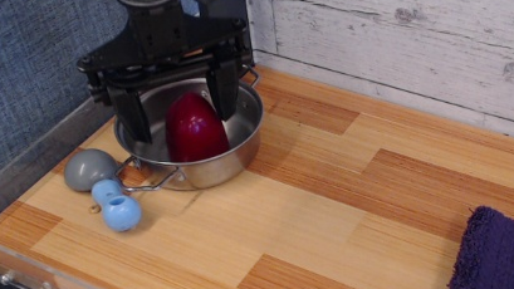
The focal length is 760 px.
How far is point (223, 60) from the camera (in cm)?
47.2
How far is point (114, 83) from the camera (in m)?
0.458
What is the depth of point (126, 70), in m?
0.470
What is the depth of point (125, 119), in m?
0.473
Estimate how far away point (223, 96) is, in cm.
49.1
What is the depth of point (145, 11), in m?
0.414
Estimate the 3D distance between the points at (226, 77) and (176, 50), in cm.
3.8
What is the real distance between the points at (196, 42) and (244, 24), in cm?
3.2
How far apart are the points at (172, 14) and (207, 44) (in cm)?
3.4
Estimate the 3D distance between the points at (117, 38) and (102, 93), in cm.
3.4
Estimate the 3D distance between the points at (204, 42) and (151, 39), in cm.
3.4
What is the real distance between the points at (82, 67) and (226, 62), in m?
0.084
